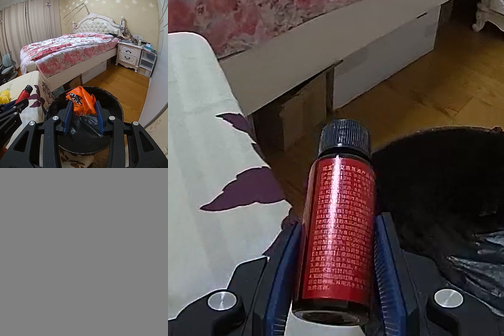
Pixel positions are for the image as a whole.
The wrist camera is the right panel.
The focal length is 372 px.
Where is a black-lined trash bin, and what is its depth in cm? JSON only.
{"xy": [502, 216], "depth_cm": 37.1}
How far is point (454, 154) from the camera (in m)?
0.353
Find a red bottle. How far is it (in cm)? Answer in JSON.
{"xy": [337, 234], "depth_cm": 10.4}
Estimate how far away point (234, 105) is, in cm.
26.1
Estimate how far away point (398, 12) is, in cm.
114.0
